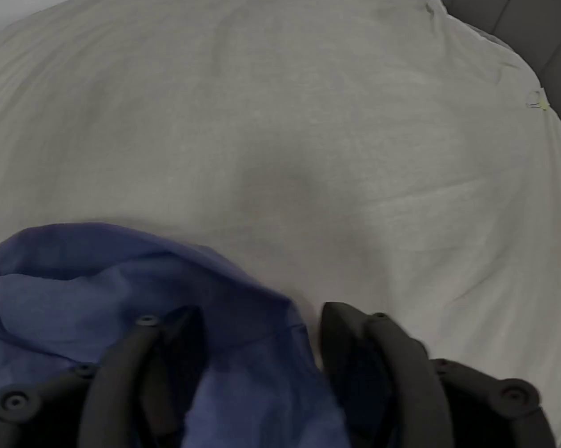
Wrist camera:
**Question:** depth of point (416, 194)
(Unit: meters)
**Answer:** 0.148

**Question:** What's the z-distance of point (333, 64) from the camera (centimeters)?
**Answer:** 19.5

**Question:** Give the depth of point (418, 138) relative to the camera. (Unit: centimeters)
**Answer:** 16.7

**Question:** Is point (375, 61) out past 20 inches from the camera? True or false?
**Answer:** False.

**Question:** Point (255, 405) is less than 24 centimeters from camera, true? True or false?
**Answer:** True.

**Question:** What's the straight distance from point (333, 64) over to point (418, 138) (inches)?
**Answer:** 4.0

